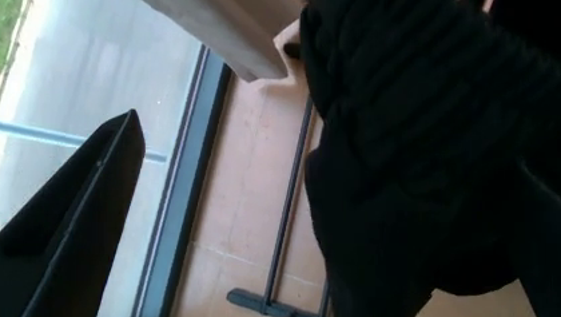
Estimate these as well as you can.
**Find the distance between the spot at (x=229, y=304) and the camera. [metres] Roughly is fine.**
1.34 metres

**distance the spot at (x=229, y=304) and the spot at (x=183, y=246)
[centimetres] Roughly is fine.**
23 centimetres

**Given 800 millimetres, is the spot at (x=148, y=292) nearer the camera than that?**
no

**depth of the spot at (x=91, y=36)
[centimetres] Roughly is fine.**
94 centimetres

